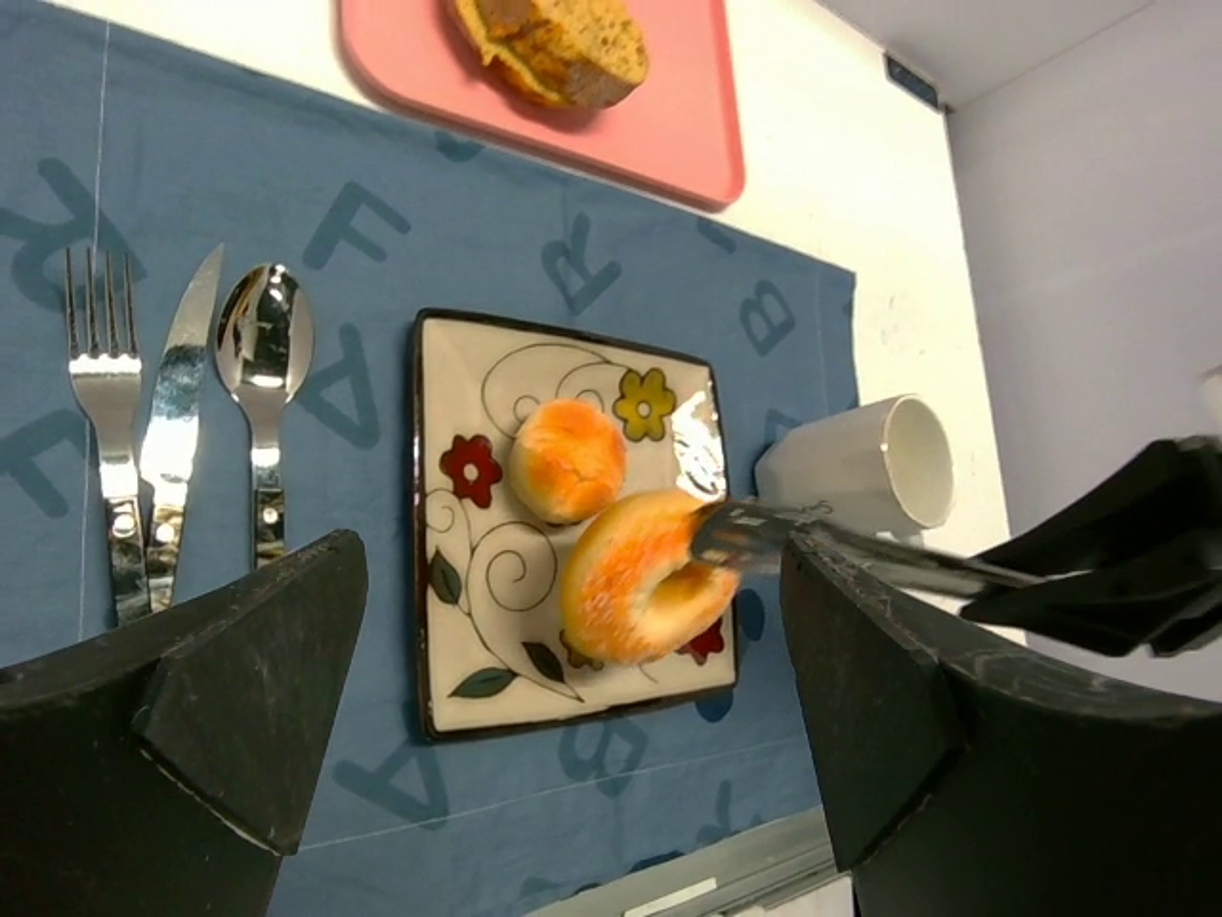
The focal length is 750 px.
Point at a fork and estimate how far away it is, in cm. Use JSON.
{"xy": [109, 411], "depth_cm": 30.0}
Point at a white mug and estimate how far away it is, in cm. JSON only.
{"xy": [858, 465], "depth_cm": 45.4}
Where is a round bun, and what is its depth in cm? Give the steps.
Position in the image: (568, 459)
Edge pixels: (568, 398), (568, 524)
Span in the image = 524 - 398 = 126 px
Actual span ≈ 6.6 cm
Distance from the camera = focal length * actual span / span in the image = 750 * 6.6 / 126 = 39.3 cm
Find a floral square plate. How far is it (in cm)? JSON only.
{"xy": [468, 650], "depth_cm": 36.9}
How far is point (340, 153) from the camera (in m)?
0.380
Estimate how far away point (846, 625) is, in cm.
11.2
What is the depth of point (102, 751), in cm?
6.9
